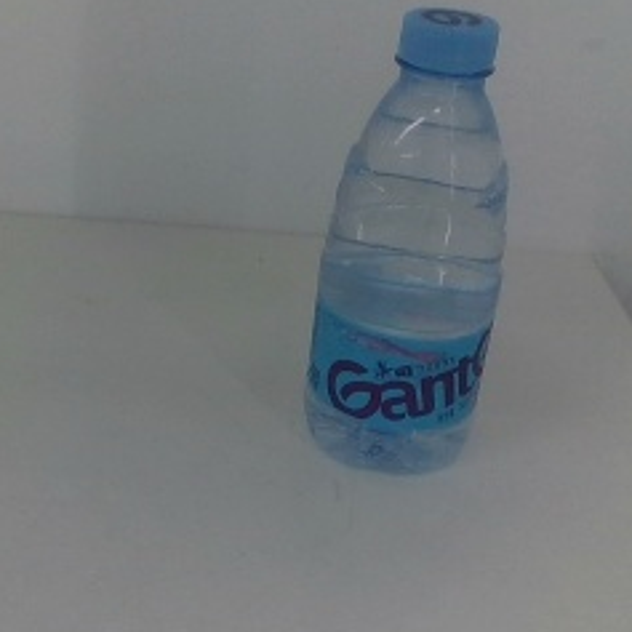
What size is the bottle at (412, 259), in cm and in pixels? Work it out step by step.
True size ≈ 16.3 cm
Opposite edges: (386, 471), (443, 8)
Size in the image = √((443 - 386)² + (471 - 8)²) = 466 px
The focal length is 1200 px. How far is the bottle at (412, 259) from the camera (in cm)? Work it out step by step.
Distance from the camera = focal length · true size / size in the image = 1200 · 16.3 / 466 = 42.0 cm
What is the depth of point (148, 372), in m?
0.501
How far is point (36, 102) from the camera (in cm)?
60.2
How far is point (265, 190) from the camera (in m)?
0.622
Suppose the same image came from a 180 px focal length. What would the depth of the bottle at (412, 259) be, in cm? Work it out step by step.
Distance from the camera = focal length · true size / size in the image = 180 · 16.3 / 466 = 6.3 cm
